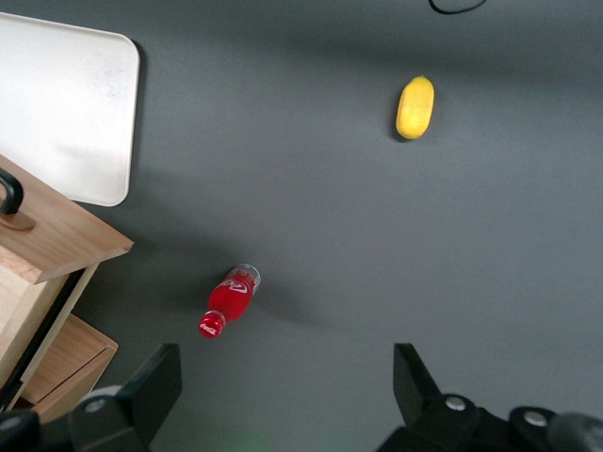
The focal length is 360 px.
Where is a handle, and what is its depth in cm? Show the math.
Position in the image: (13, 187)
Edge pixels: (11, 175), (11, 214)
Apparent span = 214 − 175 = 39 px
Physical span ≈ 3.6 cm
Distance = focal length × physical span ÷ apparent span = 360 × 3.6 ÷ 39 = 33.2 cm
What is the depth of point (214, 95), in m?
0.57
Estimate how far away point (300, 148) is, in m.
0.58
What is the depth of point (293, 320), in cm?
63.0
